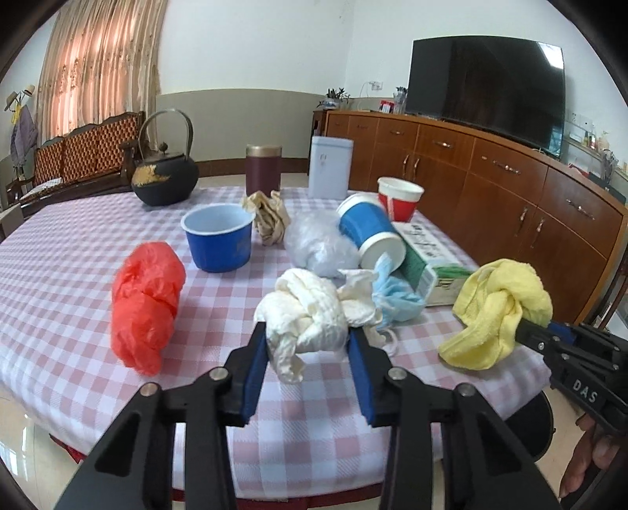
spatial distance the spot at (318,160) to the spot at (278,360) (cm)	41
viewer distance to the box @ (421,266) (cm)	22
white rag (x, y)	(302,310)
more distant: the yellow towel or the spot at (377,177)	spot at (377,177)
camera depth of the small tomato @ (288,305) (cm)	not in view
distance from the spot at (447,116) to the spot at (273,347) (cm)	164
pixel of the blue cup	(371,233)
